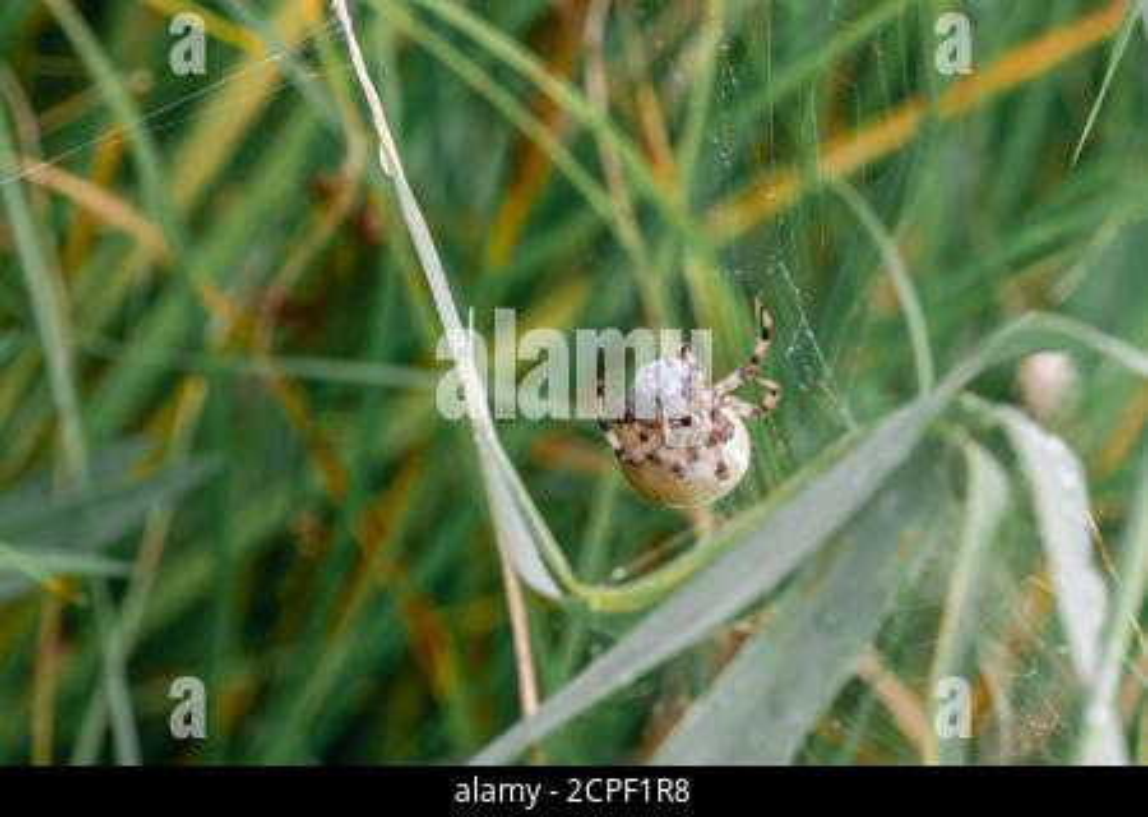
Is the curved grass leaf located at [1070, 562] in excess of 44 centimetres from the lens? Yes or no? No
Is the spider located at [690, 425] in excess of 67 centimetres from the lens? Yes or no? No
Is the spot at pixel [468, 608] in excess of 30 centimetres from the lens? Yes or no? Yes
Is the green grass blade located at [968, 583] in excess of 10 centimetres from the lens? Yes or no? Yes
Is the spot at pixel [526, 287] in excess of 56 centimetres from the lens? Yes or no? No
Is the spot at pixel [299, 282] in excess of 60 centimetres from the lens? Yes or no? No
